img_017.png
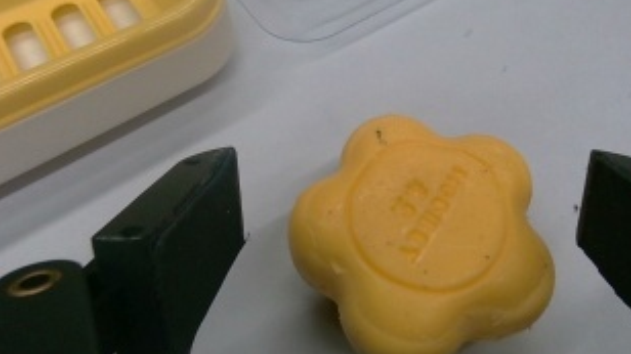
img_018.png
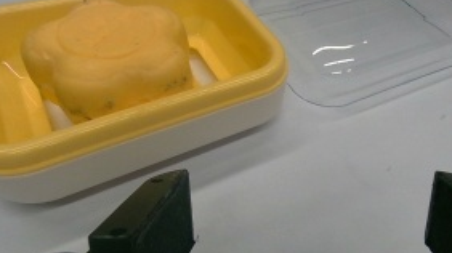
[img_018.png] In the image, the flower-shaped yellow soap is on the left.
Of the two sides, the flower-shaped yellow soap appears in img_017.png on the right.
